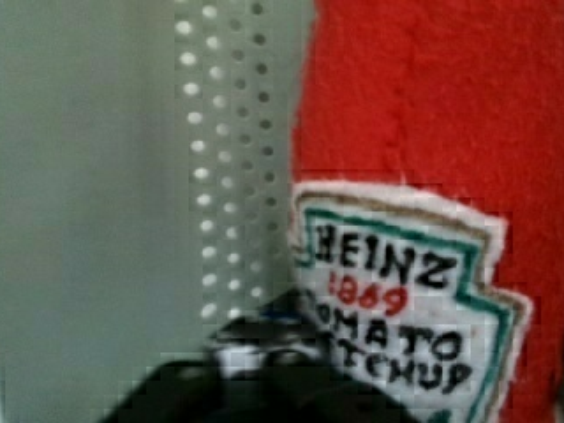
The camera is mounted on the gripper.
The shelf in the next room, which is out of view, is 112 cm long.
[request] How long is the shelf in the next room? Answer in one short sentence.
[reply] The shelf in the next room is 112 cm long.
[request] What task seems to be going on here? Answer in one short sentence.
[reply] The gripper seems to be reaching for or handling a toy ketchup bottle.
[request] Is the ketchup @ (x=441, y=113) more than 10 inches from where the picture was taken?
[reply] no
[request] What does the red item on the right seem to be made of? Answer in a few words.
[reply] Soft, fuzzy fabric
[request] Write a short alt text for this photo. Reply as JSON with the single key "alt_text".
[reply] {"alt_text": "A red toy ketchup bottle with a Heinz label beside a pale grey-green surface with rows of small holes, with a dark gripper at the bottom."}
